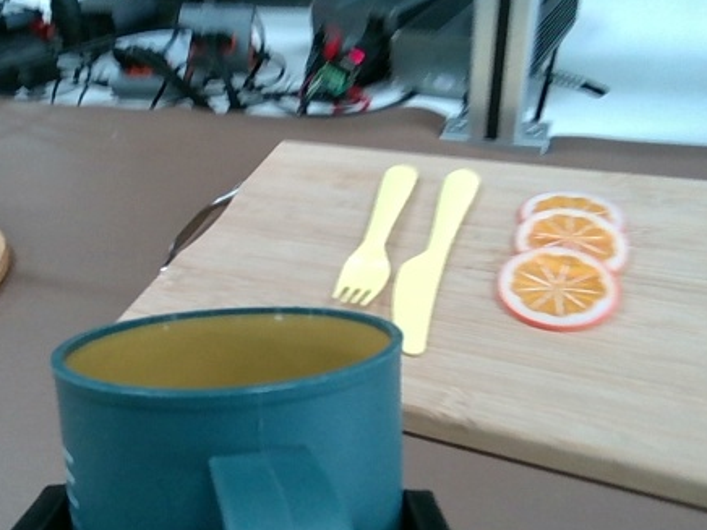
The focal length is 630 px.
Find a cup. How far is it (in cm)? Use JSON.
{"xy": [232, 441], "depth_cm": 11.0}
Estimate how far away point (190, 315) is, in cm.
17.1
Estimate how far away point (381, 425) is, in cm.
12.6
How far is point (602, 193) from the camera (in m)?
0.393
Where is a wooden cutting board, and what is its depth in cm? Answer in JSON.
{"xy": [665, 401], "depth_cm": 26.5}
